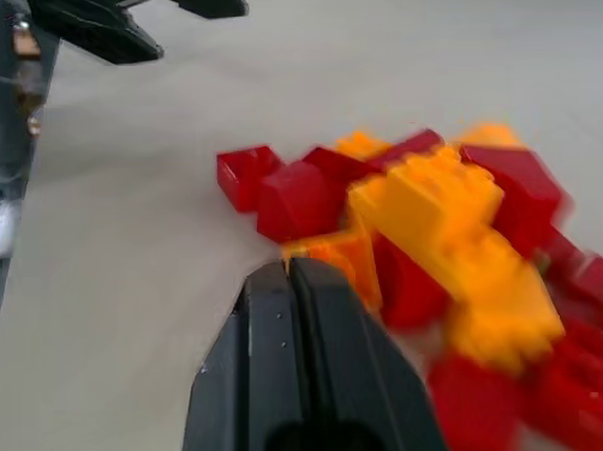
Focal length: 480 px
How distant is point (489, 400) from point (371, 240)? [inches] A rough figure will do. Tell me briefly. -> The distance of point (371, 240) from point (489, 400) is about 3 inches.
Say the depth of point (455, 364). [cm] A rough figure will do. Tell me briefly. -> The distance between the lens and point (455, 364) is 18 centimetres.
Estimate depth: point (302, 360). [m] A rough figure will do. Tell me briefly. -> The z-distance from the camera to point (302, 360) is 0.07 metres.
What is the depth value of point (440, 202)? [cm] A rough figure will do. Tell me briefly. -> In camera coordinates, point (440, 202) has a depth of 18 centimetres.
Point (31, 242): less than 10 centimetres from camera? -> No.
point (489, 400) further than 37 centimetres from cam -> No.
